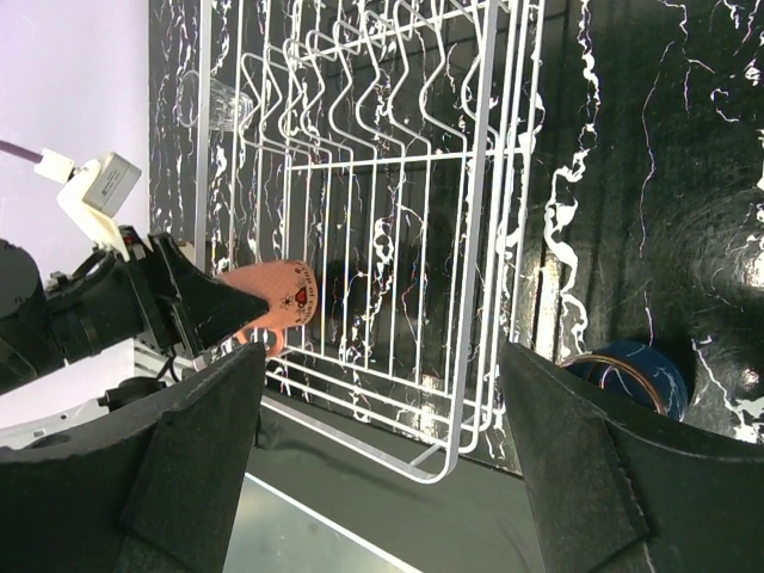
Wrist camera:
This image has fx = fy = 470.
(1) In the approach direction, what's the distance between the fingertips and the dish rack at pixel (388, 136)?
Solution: Approx. 309 millimeters
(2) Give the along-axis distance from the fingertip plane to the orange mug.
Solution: Approx. 201 millimeters
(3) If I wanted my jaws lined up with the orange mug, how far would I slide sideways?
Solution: Left by 91 millimeters
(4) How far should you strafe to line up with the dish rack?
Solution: Right by 5 millimeters
